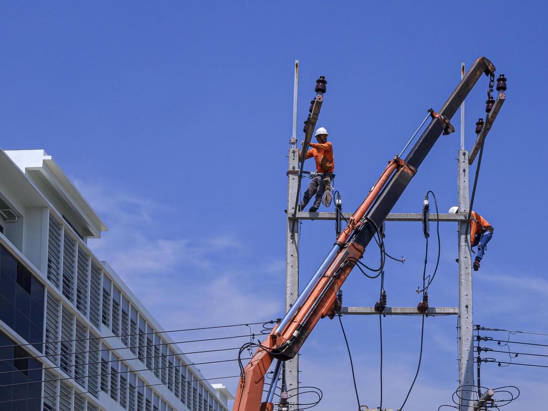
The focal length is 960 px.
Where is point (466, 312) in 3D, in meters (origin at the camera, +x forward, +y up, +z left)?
(18.74, -2.08, -3.74)

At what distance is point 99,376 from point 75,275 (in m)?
5.14

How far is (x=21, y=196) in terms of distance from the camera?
1337 inches

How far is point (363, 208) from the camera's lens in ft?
65.9

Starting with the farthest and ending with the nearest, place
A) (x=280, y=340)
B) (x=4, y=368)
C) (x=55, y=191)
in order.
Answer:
(x=55, y=191) → (x=4, y=368) → (x=280, y=340)

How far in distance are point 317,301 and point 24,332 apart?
16.3m

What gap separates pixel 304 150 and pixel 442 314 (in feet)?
14.5

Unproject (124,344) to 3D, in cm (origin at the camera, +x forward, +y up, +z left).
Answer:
(4329, -624, 672)

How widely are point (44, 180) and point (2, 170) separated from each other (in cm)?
482

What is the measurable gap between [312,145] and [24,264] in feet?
48.9

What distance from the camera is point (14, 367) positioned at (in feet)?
101

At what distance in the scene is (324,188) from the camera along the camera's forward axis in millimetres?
20561

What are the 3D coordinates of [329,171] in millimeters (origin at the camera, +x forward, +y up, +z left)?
(21045, 746, -1217)

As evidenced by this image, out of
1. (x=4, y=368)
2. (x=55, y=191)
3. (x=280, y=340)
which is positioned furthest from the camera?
(x=55, y=191)

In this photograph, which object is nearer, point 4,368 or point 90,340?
point 4,368

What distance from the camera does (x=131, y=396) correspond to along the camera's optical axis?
144 feet

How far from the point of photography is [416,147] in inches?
836

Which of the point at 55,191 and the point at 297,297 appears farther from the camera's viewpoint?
the point at 55,191

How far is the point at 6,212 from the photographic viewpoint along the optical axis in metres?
34.3

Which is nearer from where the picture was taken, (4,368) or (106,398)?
(4,368)

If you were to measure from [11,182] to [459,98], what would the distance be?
17.6m

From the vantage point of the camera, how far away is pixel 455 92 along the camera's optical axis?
70.5ft

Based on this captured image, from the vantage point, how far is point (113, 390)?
4126cm
